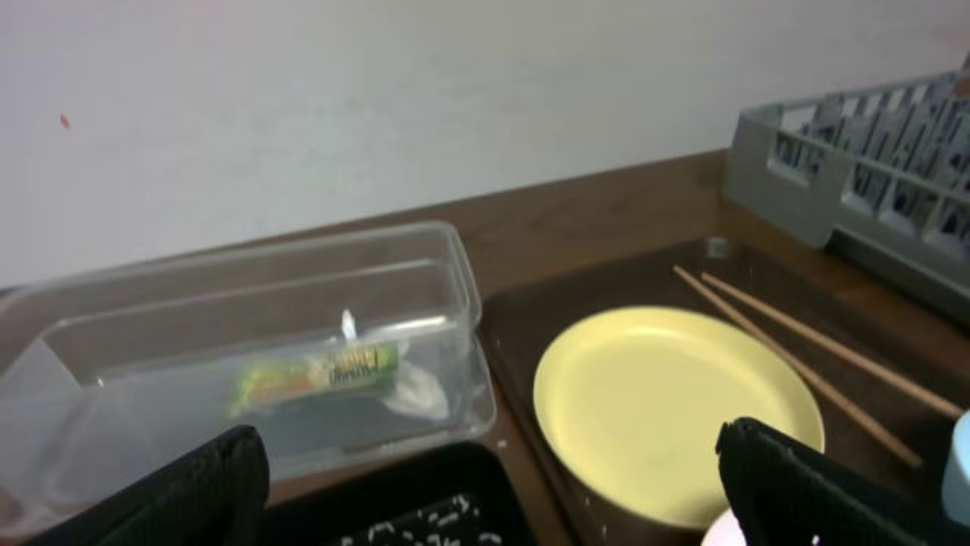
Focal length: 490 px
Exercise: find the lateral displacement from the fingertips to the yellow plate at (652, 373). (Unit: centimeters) right by 12.5 cm
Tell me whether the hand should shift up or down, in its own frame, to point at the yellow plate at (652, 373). down
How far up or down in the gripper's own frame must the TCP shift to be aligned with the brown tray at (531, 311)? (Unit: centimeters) down by 15.5 cm
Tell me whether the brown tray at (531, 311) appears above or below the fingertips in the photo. above
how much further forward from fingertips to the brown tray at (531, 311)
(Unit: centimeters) approximately 31.4 cm
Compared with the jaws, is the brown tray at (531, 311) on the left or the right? right
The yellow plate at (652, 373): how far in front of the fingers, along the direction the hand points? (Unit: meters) approximately 0.232 m
